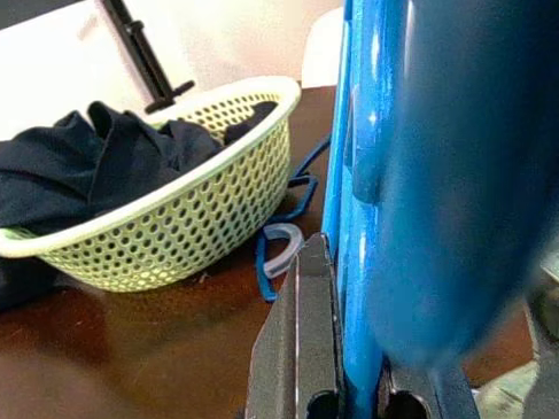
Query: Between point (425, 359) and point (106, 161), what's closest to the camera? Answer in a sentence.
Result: Point (425, 359) is the nearer one.
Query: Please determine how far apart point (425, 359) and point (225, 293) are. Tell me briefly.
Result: ~30.0 cm
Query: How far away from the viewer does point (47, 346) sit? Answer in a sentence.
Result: It's 39.5 cm away.
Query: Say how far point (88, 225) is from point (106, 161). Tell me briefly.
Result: Looks like 19.4 cm.
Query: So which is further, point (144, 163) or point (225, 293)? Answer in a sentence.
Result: My answer is point (144, 163).
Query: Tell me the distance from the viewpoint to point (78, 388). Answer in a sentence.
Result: It's 32.6 cm away.
